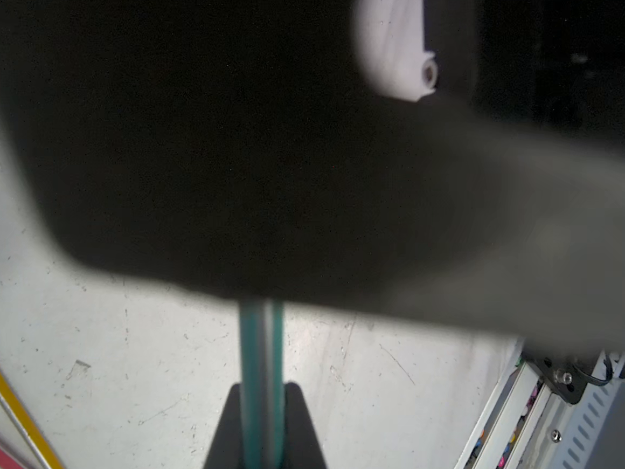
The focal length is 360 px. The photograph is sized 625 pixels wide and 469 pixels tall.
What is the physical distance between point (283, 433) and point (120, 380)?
0.175 metres

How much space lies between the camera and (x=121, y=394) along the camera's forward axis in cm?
21.1

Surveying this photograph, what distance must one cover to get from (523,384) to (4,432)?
1.271ft

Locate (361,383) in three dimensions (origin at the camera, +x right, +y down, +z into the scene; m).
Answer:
(0.033, 0.100, 0.281)

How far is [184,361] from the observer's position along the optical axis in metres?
0.226

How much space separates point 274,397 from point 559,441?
1.315 ft

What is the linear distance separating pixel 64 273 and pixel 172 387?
91 mm

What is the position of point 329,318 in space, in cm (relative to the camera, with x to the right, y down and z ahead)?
(1.0, 5.5, 26.9)

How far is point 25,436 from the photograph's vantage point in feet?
0.621

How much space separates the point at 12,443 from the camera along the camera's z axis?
18.8 centimetres

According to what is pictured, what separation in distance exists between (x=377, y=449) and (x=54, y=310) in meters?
0.238

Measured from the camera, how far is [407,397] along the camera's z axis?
299mm

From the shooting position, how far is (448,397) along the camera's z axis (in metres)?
0.316

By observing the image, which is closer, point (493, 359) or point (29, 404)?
point (29, 404)

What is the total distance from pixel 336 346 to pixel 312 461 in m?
0.202

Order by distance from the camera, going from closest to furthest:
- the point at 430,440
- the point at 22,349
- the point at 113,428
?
the point at 22,349, the point at 113,428, the point at 430,440

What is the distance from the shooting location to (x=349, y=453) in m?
0.278

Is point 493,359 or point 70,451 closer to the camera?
point 70,451

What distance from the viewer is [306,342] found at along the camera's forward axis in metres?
0.262

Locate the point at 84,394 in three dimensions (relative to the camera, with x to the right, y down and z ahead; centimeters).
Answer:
(-13.1, 8.5, 20.2)

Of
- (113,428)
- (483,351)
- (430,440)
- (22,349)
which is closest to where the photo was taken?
(22,349)

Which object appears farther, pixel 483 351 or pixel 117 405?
pixel 483 351

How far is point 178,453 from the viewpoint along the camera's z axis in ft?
0.742
